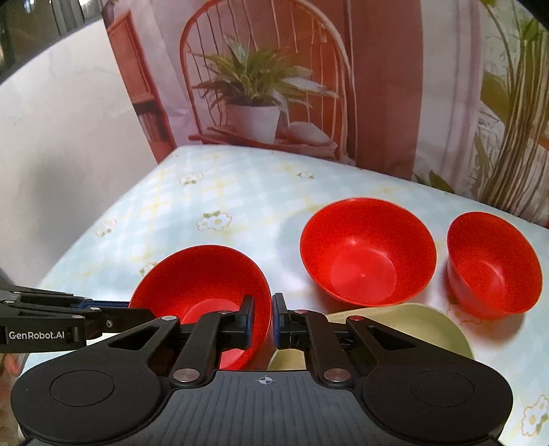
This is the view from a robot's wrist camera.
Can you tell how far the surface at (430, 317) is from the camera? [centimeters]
14.9 cm.

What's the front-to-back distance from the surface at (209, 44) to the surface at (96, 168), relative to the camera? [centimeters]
The surface at (96, 168) is 45.7 cm farther back.

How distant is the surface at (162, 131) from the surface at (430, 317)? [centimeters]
Somewhere around 83.8 cm.

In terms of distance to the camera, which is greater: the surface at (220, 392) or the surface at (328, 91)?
That's the surface at (328, 91).

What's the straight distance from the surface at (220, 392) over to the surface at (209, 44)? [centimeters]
Around 58.5 cm.

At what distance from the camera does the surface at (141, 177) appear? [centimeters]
102.0 cm or so.

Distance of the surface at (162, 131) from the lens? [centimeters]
Somewhere near 73.4 cm.

